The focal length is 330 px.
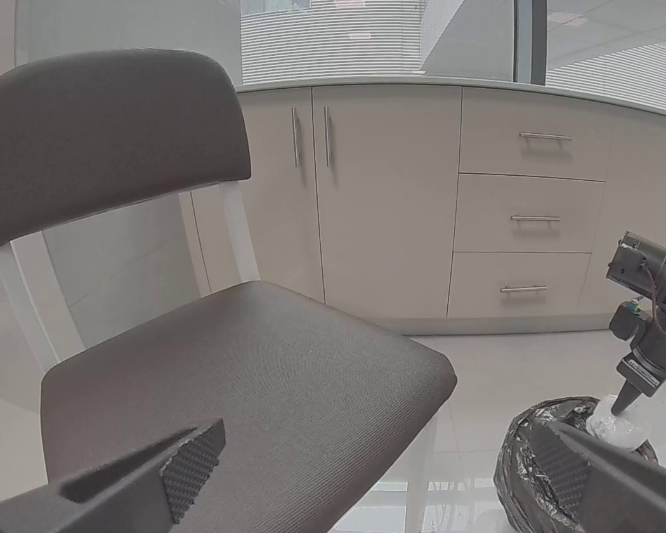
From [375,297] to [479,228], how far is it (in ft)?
1.202

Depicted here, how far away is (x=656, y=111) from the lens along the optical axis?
0.609 metres

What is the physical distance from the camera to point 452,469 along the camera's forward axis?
619 millimetres

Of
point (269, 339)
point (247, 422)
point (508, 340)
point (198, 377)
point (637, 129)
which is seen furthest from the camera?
point (508, 340)

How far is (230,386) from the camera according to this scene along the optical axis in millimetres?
307

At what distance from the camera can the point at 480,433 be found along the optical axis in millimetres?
691

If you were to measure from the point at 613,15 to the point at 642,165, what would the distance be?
0.808 meters

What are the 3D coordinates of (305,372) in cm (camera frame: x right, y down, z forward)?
(-2.9, 10.6, 32.0)

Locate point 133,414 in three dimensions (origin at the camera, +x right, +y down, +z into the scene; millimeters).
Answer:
(-192, 139, 274)

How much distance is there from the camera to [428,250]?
0.890 m

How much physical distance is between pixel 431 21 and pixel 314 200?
2.952 ft

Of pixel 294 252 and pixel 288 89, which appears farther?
pixel 294 252

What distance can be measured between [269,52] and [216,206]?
74.8 cm

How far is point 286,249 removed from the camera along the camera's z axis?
37.33 inches

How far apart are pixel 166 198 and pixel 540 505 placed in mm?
1037

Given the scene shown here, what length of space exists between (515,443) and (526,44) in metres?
1.345

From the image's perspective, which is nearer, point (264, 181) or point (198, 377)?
point (198, 377)

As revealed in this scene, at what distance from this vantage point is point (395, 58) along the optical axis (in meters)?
1.144

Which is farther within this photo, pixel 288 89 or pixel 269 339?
pixel 288 89

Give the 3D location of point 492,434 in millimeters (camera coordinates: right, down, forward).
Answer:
(376, 411, 682)

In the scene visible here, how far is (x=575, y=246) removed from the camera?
2.666 feet

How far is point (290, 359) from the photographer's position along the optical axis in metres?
0.341

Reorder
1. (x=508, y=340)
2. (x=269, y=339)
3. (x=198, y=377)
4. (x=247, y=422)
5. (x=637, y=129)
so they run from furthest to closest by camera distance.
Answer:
(x=508, y=340) → (x=637, y=129) → (x=269, y=339) → (x=198, y=377) → (x=247, y=422)
